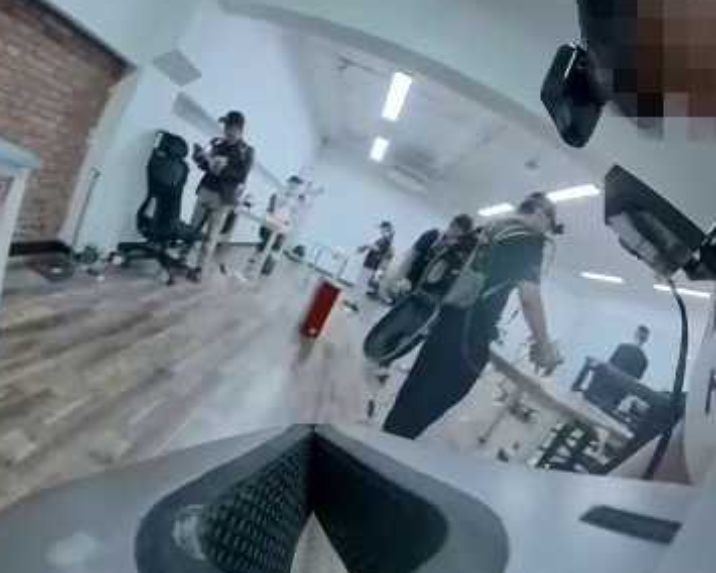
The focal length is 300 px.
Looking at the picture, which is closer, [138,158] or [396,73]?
[138,158]

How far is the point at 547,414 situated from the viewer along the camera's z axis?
116.5 centimetres

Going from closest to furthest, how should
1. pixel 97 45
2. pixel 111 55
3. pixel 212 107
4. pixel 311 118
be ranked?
pixel 97 45 < pixel 111 55 < pixel 212 107 < pixel 311 118

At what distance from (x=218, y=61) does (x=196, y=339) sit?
242.1 cm

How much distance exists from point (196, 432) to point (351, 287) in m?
4.345

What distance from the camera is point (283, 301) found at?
3468 mm

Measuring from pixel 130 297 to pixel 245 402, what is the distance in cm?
108.0

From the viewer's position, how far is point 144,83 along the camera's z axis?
4.790 ft

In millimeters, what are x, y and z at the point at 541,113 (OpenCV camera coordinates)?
(1166, -1038, 1640)

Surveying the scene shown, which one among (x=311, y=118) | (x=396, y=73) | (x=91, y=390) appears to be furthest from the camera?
(x=311, y=118)

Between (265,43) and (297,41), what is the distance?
2.468 feet

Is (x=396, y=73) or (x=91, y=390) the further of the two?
(x=396, y=73)

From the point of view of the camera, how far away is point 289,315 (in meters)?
3.089

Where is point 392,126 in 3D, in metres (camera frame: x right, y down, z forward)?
(0.628, -2.641, 4.737)

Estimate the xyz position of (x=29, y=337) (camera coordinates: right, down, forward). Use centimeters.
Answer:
(-137.0, 23.8, 83.8)

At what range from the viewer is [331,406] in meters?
1.850

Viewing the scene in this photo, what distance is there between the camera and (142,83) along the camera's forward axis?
144.4 cm

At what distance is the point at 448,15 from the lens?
1.519 meters

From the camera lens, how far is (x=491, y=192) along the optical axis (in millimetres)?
5065

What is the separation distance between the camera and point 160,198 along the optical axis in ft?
6.393

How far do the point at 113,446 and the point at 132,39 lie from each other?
2.180m

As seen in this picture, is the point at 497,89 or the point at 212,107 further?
the point at 212,107

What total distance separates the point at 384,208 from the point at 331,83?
2.200m
